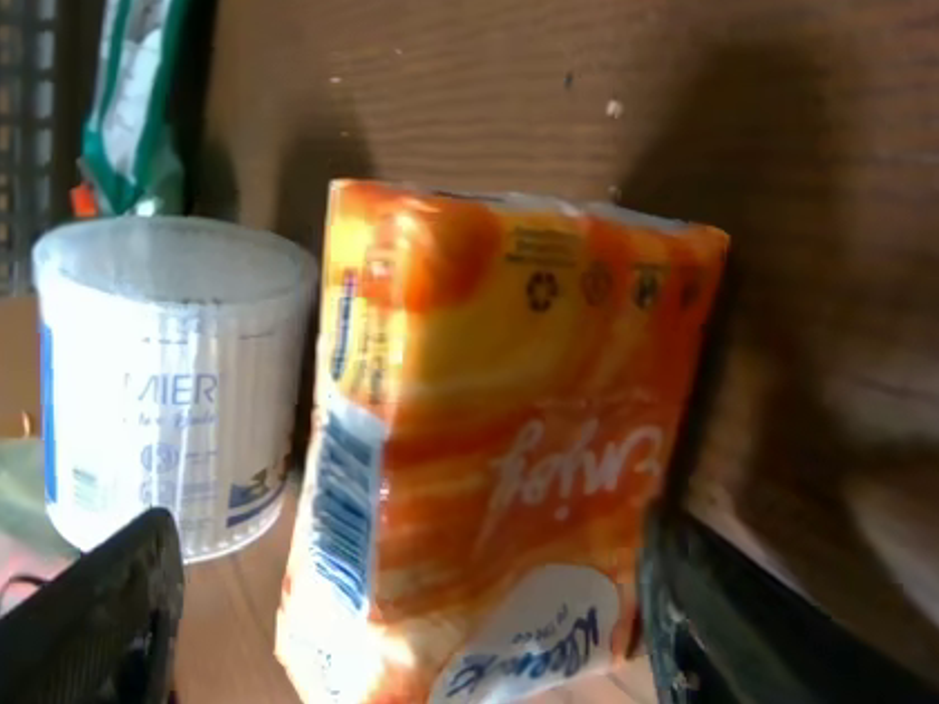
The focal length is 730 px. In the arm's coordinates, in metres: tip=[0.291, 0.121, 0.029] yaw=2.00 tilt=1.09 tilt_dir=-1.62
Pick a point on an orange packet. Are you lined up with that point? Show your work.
Orange packet: pixel (519, 305)
Where the gripper would land if lowered straight down: (394, 569)
Offset right in the picture: about 0.017 m
Offset up in the picture: about 0.035 m
Picture right, in the arm's axes = (cos(yaw), sin(yaw)) = (cos(2.00), sin(2.00)) = (-0.416, 0.909)
Picture up, in the arm's axes = (-sin(yaw), cos(yaw)) = (-0.909, -0.416)
Move = offset right * picture right + offset up * picture up = 0.017 * (-0.416, 0.909) + 0.035 * (-0.909, -0.416) = (-0.039, 0.001) m
Goal = tip + move = (0.291, 0.121) + (-0.039, 0.001) = (0.252, 0.122) m
Distance to move = sqrt((-0.039)^2 + 0.001^2) = 0.039 m
Lined up (within 0.02 m)? 0.039 >= 0.02, so no
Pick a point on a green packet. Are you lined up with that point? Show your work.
Green packet: pixel (130, 164)
Where the gripper would land if lowered straight down: (394, 569)
Offset right in the picture: about -0.275 m
Offset up in the picture: about 0.097 m
Picture right, in the arm's axes = (cos(yaw), sin(yaw)) = (cos(2.00), sin(2.00)) = (-0.416, 0.909)
Picture up, in the arm's axes = (-sin(yaw), cos(yaw)) = (-0.909, -0.416)
Move = offset right * picture right + offset up * picture up = -0.275 * (-0.416, 0.909) + 0.097 * (-0.909, -0.416) = (0.026, -0.290) m
Goal = tip + move = (0.291, 0.121) + (0.026, -0.290) = (0.317, -0.169) m
Distance to move = sqrt(0.026^2 + (-0.290)^2) = 0.291 m
Lined up (within 0.02 m)? 0.291 >= 0.02, so no
